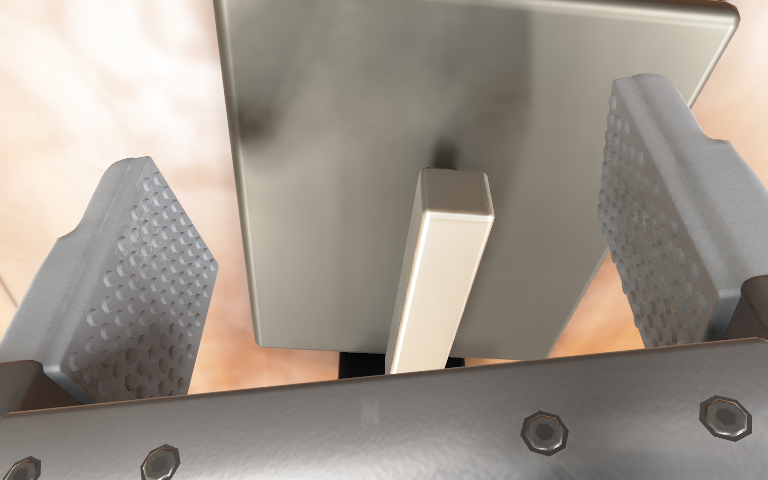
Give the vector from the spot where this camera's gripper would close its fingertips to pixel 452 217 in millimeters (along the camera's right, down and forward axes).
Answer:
(16, 7, 9)

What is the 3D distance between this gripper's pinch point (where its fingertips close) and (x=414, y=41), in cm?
3.4

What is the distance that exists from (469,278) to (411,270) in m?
0.016

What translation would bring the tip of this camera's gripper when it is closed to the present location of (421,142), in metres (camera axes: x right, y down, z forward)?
(0.010, -0.014, 0.023)

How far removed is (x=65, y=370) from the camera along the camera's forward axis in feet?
0.296

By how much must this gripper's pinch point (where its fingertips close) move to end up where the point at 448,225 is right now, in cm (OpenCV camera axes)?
(1.5, 0.9, 1.0)

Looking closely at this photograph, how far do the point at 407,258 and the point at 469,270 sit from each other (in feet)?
0.063

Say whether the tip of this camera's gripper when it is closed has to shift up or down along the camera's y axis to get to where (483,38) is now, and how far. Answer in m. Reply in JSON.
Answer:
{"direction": "up", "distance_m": 0.034}

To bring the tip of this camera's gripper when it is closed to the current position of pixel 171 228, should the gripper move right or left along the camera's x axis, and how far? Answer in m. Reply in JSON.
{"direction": "left", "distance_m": 0.048}

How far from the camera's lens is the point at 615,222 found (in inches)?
4.80

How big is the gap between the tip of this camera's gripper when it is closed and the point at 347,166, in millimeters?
32

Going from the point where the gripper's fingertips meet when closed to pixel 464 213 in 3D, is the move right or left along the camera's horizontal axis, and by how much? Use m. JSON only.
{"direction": "right", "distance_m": 0.019}

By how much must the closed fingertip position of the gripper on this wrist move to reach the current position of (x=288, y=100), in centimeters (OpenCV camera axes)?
(-2.4, -2.3, 1.3)

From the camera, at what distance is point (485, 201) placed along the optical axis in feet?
0.467

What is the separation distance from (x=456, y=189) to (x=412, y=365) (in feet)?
0.231

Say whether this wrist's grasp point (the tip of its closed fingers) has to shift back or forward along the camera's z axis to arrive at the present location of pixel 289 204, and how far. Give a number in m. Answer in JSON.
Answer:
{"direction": "forward", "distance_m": 0.039}

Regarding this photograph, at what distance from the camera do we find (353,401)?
67 millimetres

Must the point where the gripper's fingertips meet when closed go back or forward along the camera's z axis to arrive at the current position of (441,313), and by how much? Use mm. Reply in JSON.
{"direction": "forward", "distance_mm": 37}

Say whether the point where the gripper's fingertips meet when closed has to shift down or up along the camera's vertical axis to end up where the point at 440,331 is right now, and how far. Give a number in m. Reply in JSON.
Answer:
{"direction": "down", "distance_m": 0.040}

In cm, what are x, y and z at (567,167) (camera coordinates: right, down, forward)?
(5.1, -2.0, 16.0)
